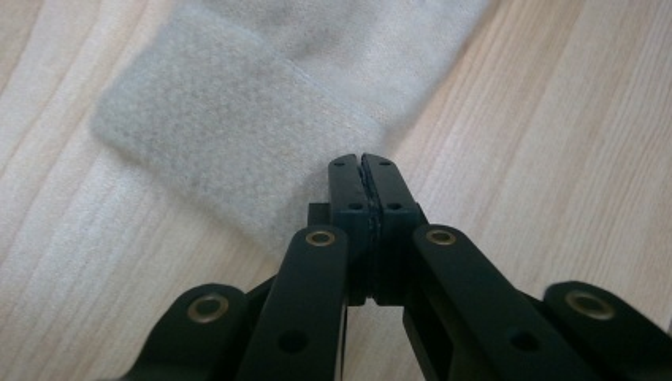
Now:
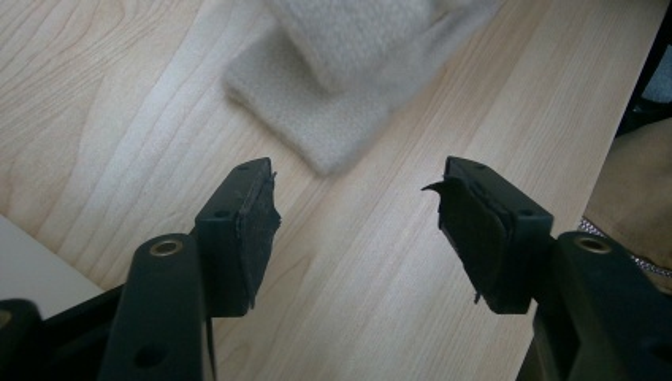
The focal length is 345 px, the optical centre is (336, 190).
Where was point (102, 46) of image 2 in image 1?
out of view
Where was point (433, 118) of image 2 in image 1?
[453, 132]
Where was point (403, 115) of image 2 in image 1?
[404, 133]
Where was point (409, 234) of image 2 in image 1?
hidden
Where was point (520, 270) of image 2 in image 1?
on the gripper
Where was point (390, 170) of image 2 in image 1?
hidden
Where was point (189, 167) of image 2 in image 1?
[52, 274]
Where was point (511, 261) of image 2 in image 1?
on the gripper
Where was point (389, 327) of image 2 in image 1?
out of view
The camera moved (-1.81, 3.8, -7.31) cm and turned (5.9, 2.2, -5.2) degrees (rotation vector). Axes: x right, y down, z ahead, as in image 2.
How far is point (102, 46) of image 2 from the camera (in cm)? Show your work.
Match in image 1: out of view, so can't triangulate
Depth ≈ 17.2 cm
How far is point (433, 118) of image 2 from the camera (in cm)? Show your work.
Match in image 1: (453, 132)
Lens distortion: small
With the camera's turn undone = (453, 132) rotated by (-5.9, -2.2, 5.2) degrees = (440, 178)
Parallax in y = 178 - 118 = 60 px
Pixels from centre = 178 - 190 = -12 px
Depth = (focal length * move down - pixels from centre * move ahead) / parallax = (345 * 3.8 - (-12) * (-7.31)) / 60 = (1311 - 87.72) / 60 = 1223.28 / 60 = 20.4 cm
